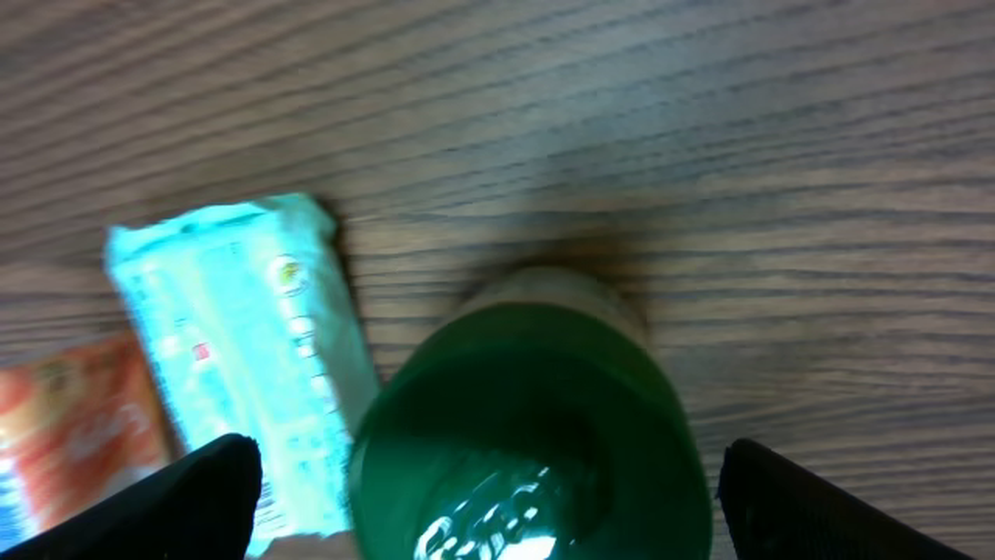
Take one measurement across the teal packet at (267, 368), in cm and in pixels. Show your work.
Physical size ≈ 6.8 cm
Edges: (163, 397), (363, 342)
Size in the image = √((363 − 163)² + (397 − 342)²) = 207 px
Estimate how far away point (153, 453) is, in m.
0.193
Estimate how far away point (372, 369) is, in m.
0.178
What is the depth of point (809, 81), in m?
0.143
